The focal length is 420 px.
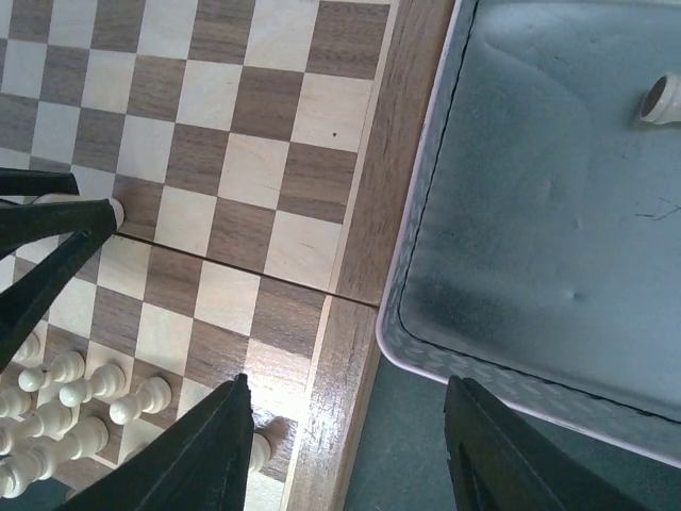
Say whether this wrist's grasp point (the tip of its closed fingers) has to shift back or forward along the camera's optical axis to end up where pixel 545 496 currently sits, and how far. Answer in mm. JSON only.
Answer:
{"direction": "back", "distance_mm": 45}

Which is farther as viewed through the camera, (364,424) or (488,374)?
(364,424)

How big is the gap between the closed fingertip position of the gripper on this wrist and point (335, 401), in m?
0.08

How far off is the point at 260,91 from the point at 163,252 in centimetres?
8.8

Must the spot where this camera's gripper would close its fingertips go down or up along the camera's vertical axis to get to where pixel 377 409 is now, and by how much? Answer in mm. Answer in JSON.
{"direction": "down", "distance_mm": 38}

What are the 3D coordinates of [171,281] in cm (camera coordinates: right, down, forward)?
(-7.8, 1.2, 19.8)

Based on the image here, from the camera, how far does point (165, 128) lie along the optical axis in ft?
0.65

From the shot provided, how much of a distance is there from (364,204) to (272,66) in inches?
2.89

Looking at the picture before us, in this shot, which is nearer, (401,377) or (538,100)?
(538,100)

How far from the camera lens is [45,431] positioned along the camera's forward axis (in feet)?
0.70

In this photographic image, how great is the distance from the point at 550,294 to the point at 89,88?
24.0 centimetres

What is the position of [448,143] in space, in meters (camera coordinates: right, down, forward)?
(0.048, -0.048, 0.177)

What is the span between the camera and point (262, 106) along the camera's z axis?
18.1cm

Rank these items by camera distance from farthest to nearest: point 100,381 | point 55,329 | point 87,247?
point 55,329 → point 100,381 → point 87,247

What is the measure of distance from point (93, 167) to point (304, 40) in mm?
126

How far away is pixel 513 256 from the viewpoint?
0.559ft

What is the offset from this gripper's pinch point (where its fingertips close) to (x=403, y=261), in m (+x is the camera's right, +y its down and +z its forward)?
(0.023, -0.032, 0.065)

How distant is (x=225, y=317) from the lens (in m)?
0.19

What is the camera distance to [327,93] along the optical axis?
0.17 meters

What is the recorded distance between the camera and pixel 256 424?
186mm

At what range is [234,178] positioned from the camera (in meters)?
0.19

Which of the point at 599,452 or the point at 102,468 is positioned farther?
the point at 102,468

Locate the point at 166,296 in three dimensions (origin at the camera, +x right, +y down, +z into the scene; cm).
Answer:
(-8.1, 1.9, 19.9)

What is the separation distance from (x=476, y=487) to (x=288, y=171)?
0.14 m

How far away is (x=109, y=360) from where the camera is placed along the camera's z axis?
213 mm

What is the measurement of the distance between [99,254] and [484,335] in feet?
0.62

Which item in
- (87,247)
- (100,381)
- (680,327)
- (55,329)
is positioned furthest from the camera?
(55,329)
